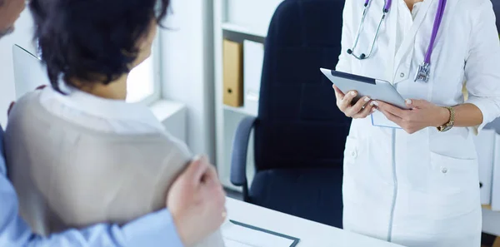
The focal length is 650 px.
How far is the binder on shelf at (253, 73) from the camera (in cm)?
291.8
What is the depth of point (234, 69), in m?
2.986
